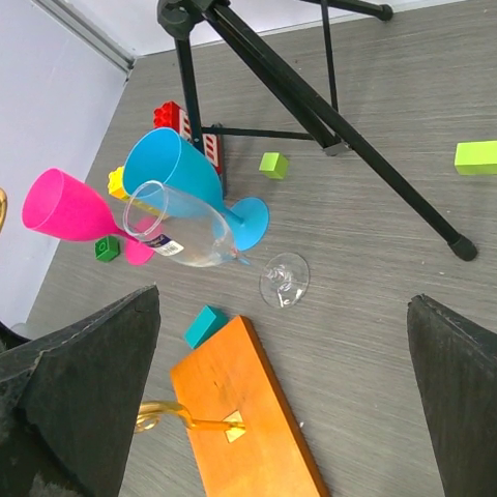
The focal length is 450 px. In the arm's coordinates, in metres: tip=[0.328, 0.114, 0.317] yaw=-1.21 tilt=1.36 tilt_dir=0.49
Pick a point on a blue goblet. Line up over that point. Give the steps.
Blue goblet: pixel (196, 176)
Going straight down, the gripper lands at: (465, 399)
Error right in the image ≈ -0.204 m
Error up in the image ≈ 0.216 m
Image right, in the arm's axes = (cos(yaw), sin(yaw)) = (cos(-1.21), sin(-1.21)) = (0.353, -0.936)
Image up, in the arm's axes = (-sin(yaw), cos(yaw)) = (0.936, 0.353)
Move = error right × image right + error up × image up = -0.204 × (0.353, -0.936) + 0.216 × (0.936, 0.353) = (0.130, 0.267) m
Goal = tip + move = (0.328, 0.114) + (0.130, 0.267) = (0.458, 0.381) m
Length of the move = √(0.130² + 0.267²) = 0.297 m
Lined up before the move (within 0.02 m)? 0.297 ≥ 0.02, so no
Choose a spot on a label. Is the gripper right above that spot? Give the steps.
Label: pixel (158, 243)
Going straight down, the gripper lands at: (465, 399)
Error right in the image ≈ -0.179 m
Error up in the image ≈ 0.108 m
Image right, in the arm's axes = (cos(yaw), sin(yaw)) = (cos(-1.21), sin(-1.21)) = (0.353, -0.936)
Image up, in the arm's axes = (-sin(yaw), cos(yaw)) = (0.936, 0.353)
Move = error right × image right + error up × image up = -0.179 × (0.353, -0.936) + 0.108 × (0.936, 0.353) = (0.038, 0.206) m
Goal = tip + move = (0.328, 0.114) + (0.038, 0.206) = (0.366, 0.320) m
Length of the move = √(0.038² + 0.206²) = 0.209 m
Lined up (within 0.02 m)? 0.209 ≥ 0.02, so no
